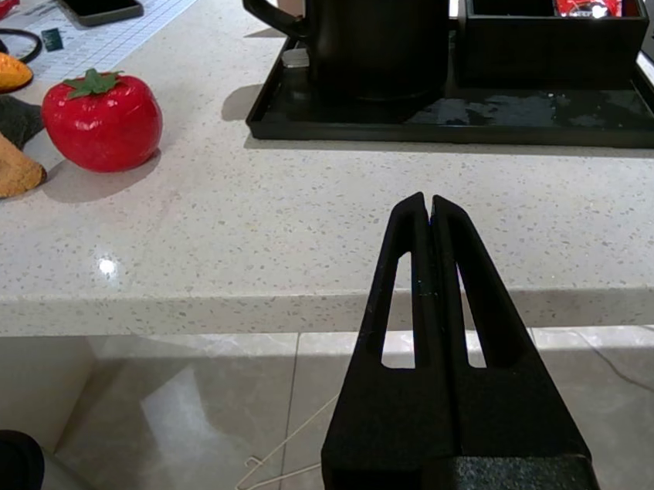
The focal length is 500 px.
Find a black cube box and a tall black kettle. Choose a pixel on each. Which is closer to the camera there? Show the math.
Black cube box: at (526, 45), depth ≈ 47.0 cm
Tall black kettle: at (372, 26), depth ≈ 42.2 cm
Comparison: 42.2 < 47.0
Answer: tall black kettle
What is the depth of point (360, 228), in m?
0.351
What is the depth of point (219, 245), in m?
0.341
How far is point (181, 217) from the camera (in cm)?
36.0
